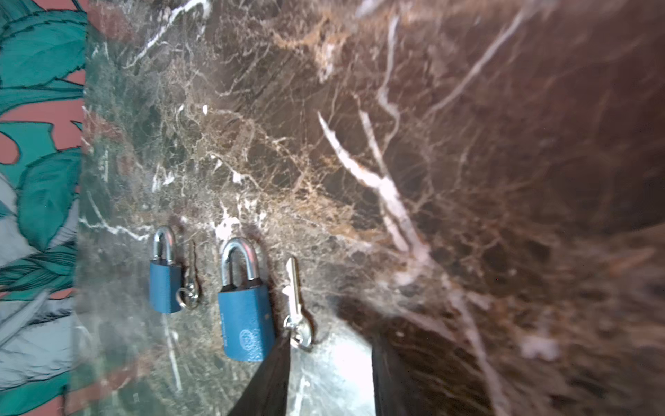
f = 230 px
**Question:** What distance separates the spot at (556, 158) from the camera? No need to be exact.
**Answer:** 67 mm

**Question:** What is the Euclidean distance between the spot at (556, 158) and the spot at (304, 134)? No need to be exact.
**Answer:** 96 mm

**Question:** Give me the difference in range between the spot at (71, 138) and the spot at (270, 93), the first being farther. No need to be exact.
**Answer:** 262 mm

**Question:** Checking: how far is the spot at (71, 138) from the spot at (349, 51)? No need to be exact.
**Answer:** 534 mm

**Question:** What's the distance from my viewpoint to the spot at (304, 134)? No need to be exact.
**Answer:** 118 mm

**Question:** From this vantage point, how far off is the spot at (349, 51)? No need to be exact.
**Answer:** 104 mm

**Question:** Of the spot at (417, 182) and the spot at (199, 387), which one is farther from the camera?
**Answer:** the spot at (199, 387)

